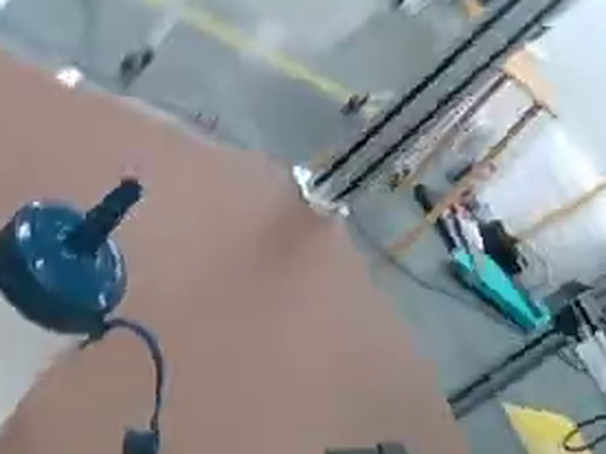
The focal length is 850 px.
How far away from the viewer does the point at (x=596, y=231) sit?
It's about 353.2 cm away.
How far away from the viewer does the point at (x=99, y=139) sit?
It's about 70.3 cm away.
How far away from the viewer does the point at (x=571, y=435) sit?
It's about 290.4 cm away.
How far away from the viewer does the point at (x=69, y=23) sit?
It's about 252.4 cm away.
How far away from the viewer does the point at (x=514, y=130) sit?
It's about 282.8 cm away.
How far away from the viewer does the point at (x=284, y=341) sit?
It's about 70.2 cm away.
